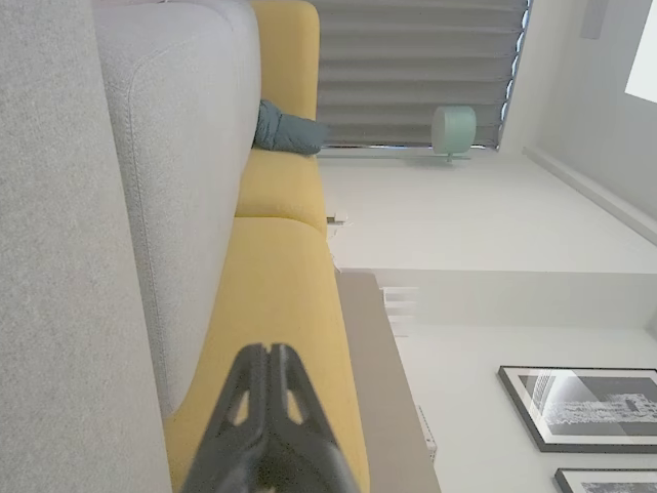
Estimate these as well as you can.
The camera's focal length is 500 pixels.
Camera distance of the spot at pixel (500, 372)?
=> It's 200.6 cm away.
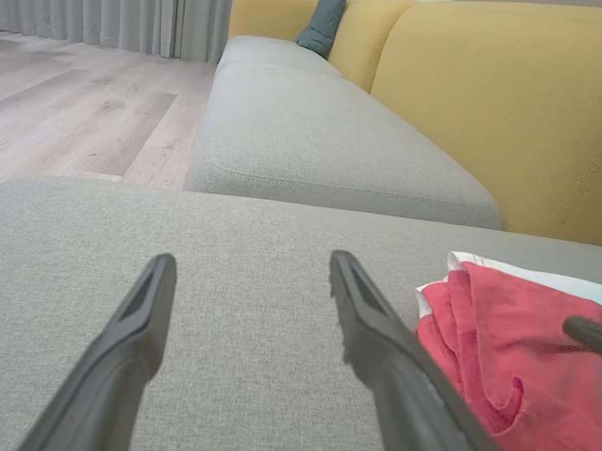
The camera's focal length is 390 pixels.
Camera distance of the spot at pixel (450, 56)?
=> It's 107.9 cm away.
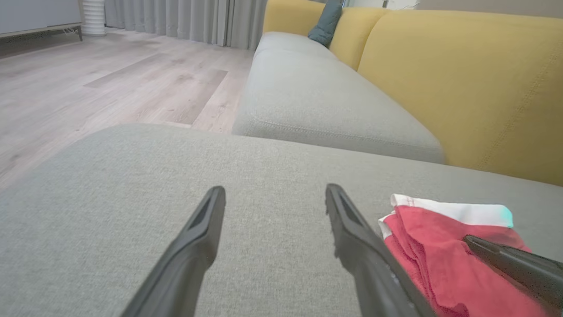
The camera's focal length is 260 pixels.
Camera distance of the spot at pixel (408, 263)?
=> It's 20.8 cm away.
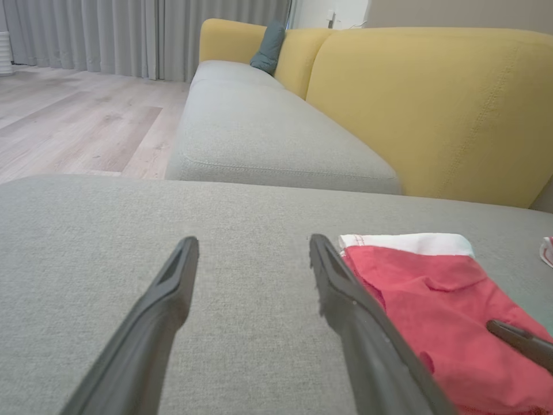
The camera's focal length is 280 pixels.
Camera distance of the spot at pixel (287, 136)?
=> It's 71.3 cm away.
